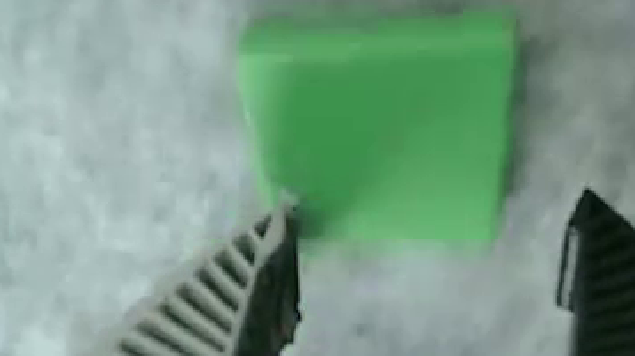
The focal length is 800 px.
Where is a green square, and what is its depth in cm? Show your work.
Location: (380, 121)
Edges: (250, 127), (509, 127)
Span in the image = 509 - 250 = 259 px
Actual span ~ 3.6 cm
Distance = focal length * actual span / span in the image = 800 * 3.6 / 259 = 11.1 cm
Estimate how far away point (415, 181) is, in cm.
11.5
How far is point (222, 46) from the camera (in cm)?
11.2
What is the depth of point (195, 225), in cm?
13.0
